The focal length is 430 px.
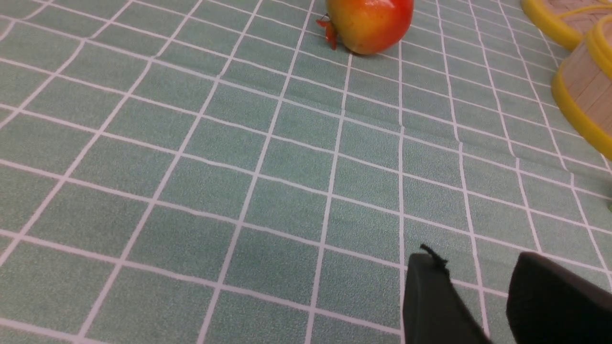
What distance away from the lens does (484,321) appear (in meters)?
0.236

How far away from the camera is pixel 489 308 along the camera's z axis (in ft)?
0.794

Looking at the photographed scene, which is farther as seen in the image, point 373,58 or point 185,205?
point 373,58

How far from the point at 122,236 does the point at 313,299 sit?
0.099 m

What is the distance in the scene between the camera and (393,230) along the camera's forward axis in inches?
10.29

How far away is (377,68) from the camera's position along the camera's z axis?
1.266ft

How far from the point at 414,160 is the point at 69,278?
0.225 m

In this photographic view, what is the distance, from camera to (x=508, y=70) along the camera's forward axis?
449 millimetres

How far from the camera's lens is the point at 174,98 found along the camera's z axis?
0.288 meters

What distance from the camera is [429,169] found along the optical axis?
30.8 centimetres

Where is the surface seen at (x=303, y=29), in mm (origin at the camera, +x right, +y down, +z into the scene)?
(-5, -136, 398)

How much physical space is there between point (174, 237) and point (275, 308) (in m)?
0.063

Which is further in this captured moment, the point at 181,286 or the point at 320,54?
the point at 320,54

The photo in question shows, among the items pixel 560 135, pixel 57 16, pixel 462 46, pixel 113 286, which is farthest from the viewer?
pixel 462 46

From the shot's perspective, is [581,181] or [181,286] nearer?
[181,286]

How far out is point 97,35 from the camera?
1.019 ft

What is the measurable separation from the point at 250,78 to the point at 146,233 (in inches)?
6.12

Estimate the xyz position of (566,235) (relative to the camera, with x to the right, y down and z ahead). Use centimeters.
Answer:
(17.8, 4.0, 30.0)

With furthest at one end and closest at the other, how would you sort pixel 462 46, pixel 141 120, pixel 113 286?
pixel 462 46 > pixel 141 120 > pixel 113 286

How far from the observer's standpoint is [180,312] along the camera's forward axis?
0.644 feet

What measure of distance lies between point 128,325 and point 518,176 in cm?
28.5

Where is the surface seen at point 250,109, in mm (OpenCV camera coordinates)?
(-41, -47, 301)

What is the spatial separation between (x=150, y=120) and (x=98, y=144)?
0.036m
